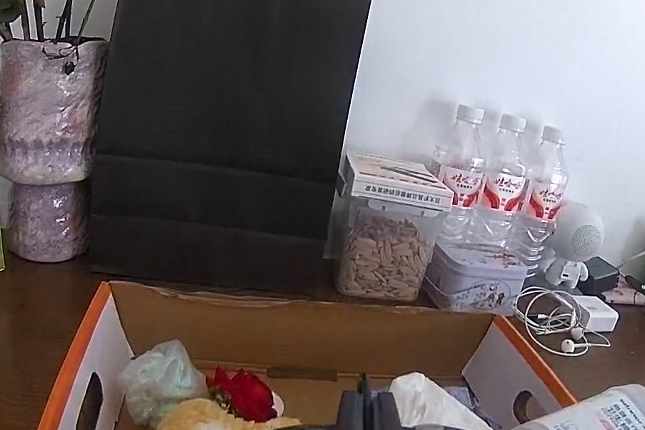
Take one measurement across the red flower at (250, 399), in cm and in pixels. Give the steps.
Real size ≈ 4.7 cm
Opposite edges: (214, 371), (274, 418)
Size in pixels = √((274 − 214)² + (418 − 371)²) = 76 px
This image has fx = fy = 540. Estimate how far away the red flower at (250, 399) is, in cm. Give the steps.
Distance = focal length × real size / size in pixels = 540 × 4.7 / 76 = 33.4 cm
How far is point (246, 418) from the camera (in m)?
0.301
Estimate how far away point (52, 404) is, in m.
0.236
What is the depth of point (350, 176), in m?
0.500
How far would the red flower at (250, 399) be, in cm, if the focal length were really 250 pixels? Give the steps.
Distance = focal length × real size / size in pixels = 250 × 4.7 / 76 = 15.5 cm
